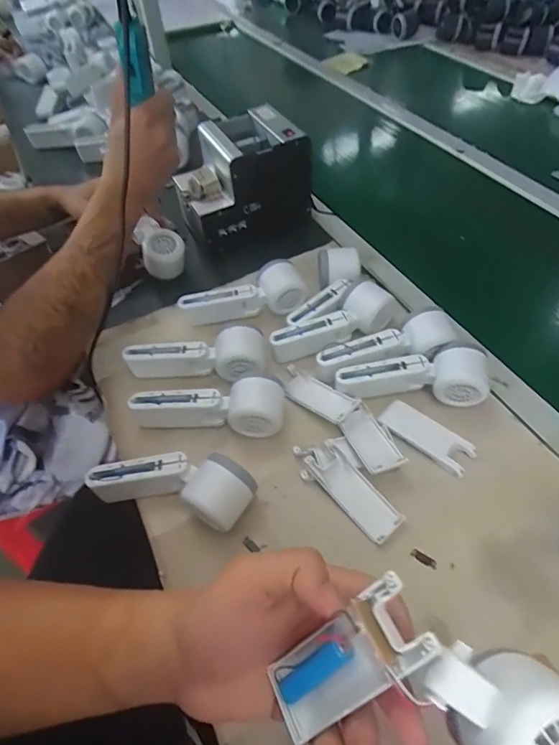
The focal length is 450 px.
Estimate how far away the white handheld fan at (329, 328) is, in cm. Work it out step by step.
Opposite edges: (271, 351), (393, 297)
Physical size ~ 16.6 cm
Size in pixels = sqrt((393 - 271)**2 + (351 - 297)**2) = 133 px
Distance = focal length * physical size / size in pixels = 450 * 16.6 / 133 = 56.2 cm
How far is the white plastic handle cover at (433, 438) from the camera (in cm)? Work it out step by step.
Opposite edges: (380, 415), (464, 472)
Physical size ~ 10.9 cm
Size in pixels = sqrt((464 - 380)**2 + (472 - 415)**2) = 102 px
Distance = focal length * physical size / size in pixels = 450 * 10.9 / 102 = 48.1 cm
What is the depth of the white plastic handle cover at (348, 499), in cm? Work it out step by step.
Opposite edges: (309, 449), (392, 533)
Physical size ~ 11.7 cm
Size in pixels = sqrt((392 - 309)**2 + (533 - 449)**2) = 118 px
Distance = focal length * physical size / size in pixels = 450 * 11.7 / 118 = 44.6 cm
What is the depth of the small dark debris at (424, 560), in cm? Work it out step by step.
Opposite edges: (411, 551), (436, 567)
Physical size ~ 2.8 cm
Size in pixels = sqrt((436 - 411)**2 + (567 - 551)**2) = 30 px
Distance = focal length * physical size / size in pixels = 450 * 2.8 / 30 = 42.0 cm
